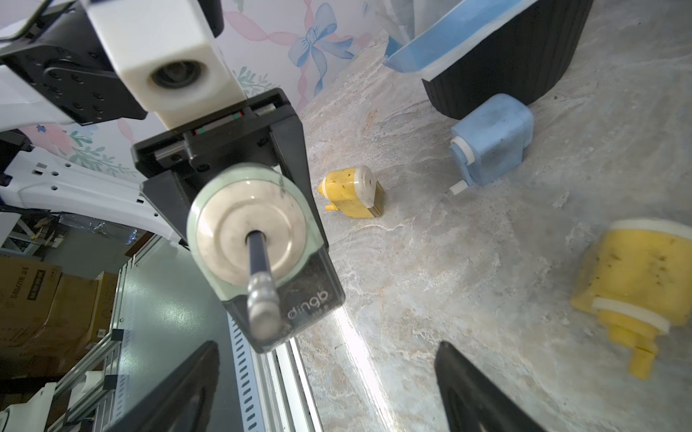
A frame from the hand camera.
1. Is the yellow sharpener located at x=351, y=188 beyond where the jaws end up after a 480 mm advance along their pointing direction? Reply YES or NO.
NO.
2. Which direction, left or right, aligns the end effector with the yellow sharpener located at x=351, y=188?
Right.
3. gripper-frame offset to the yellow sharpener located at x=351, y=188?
Right: 26 mm / down: 28 mm / forward: 251 mm.
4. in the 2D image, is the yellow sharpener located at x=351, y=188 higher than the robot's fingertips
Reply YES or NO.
YES.
